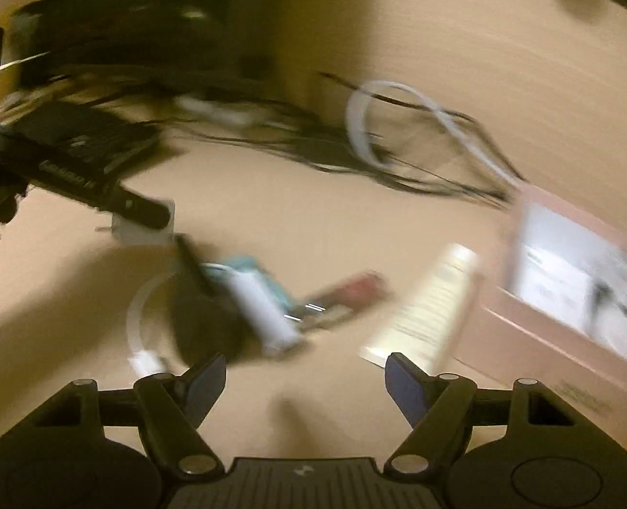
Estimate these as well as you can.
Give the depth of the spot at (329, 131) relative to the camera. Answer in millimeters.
Approximately 445 mm.
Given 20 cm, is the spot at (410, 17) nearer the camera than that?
No.
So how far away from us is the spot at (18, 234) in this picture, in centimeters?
Approximately 29.8 cm.
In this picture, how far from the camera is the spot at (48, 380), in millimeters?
Approximately 183 mm.
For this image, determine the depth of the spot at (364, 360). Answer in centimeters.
Approximately 22.9 cm.
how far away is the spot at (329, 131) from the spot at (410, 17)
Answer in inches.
Approximately 7.3 in.
